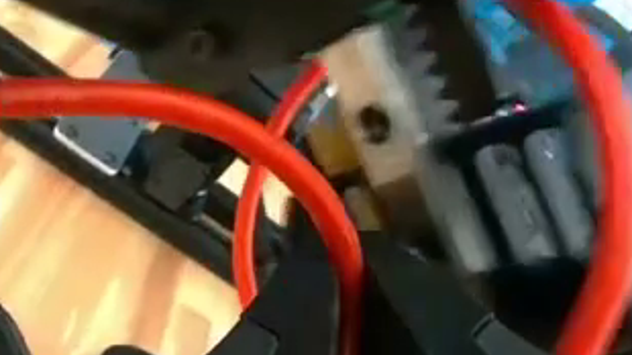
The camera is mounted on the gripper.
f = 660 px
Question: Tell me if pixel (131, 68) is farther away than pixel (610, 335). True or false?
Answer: True

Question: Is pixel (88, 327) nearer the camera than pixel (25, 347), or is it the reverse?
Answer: pixel (25, 347)

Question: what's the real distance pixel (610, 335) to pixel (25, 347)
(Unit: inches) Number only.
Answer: 11.7

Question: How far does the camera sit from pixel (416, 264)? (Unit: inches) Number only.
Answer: 3.5

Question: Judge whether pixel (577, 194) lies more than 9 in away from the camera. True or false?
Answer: False

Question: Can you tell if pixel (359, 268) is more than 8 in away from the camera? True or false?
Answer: False

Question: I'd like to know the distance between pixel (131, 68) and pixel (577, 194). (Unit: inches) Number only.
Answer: 18.1

